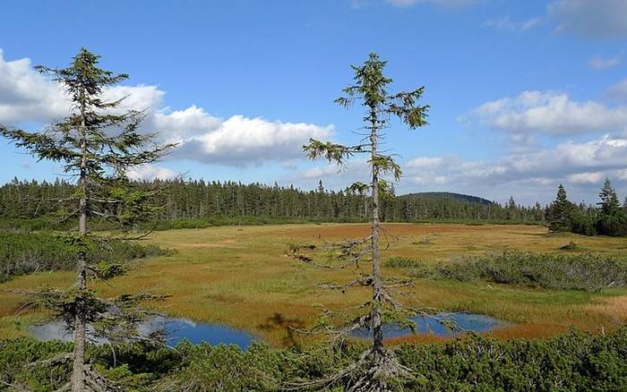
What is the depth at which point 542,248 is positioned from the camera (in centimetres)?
6119

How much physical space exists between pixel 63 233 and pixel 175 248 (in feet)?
183

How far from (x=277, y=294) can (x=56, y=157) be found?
24.2 m

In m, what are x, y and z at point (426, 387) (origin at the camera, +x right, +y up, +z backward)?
(3.20, -5.39, -13.58)

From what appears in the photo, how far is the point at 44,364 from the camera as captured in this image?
33.4 ft

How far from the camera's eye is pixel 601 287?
33719 mm

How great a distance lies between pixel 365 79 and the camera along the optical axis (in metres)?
10.5

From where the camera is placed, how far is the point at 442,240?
256 feet

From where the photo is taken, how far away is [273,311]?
27688mm

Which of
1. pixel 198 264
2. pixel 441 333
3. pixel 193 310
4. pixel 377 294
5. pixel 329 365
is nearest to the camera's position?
pixel 377 294

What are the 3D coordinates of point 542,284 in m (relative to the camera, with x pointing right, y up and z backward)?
(16.77, -6.46, -35.28)

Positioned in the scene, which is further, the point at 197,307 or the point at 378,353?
the point at 197,307

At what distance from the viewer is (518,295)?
3188 cm

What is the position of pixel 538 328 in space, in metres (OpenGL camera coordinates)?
(11.13, -6.57, -23.80)

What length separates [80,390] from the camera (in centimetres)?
978

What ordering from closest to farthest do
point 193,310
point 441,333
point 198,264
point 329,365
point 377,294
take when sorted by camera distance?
point 377,294 → point 329,365 → point 441,333 → point 193,310 → point 198,264

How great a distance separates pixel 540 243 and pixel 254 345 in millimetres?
60249

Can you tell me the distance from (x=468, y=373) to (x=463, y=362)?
0.65m

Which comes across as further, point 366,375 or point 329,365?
point 329,365

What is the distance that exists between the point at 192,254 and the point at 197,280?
19221 mm

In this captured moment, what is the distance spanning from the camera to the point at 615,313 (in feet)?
86.0

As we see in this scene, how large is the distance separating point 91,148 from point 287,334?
15.3 meters

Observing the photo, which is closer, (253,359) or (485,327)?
(253,359)
